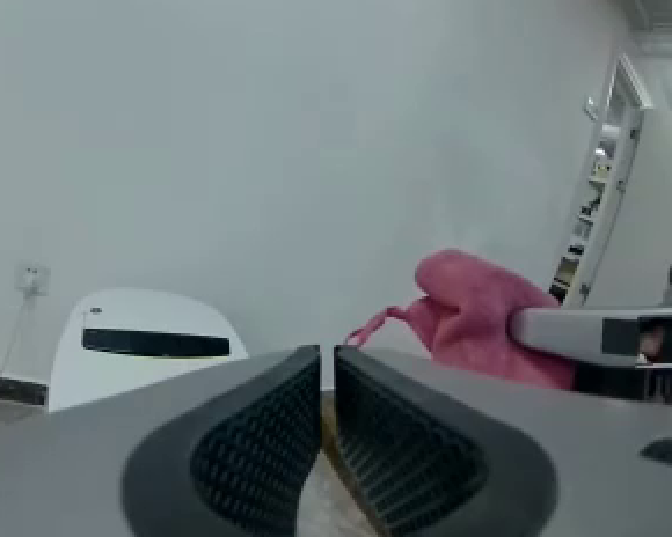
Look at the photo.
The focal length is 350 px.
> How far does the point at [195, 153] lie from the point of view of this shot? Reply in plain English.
It's about 0.809 metres away.
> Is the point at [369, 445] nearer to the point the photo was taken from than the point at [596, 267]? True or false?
true
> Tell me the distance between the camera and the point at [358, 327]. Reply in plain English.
It's roughly 1.338 metres from the lens.
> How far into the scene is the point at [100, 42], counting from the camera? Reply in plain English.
0.586 metres, roughly.
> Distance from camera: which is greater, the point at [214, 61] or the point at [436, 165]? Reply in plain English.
The point at [436, 165] is further.
